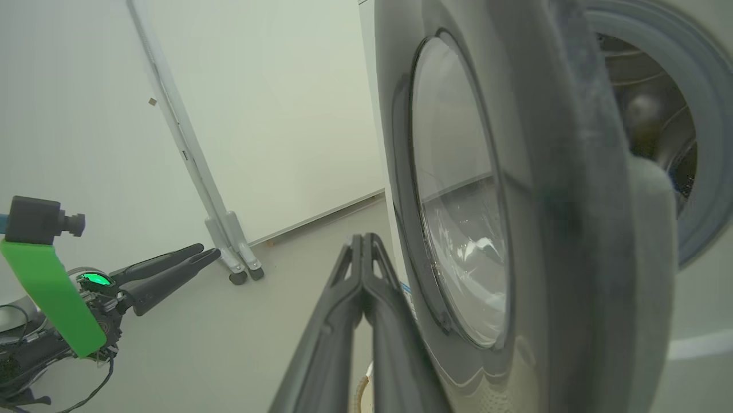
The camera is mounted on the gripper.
How far back from the lens is the spot at pixel (165, 111)?
(a) 2479 mm
(b) 1763 mm
(c) 891 mm
(d) 1253 mm
c
How far back from the lens is the spot at pixel (141, 198)?
(a) 4388 mm
(b) 937 mm
(c) 2027 mm
b
How far back from the lens is the spot at pixel (207, 171)?
(a) 1041 mm
(b) 670 mm
(c) 431 mm
(d) 277 mm
a
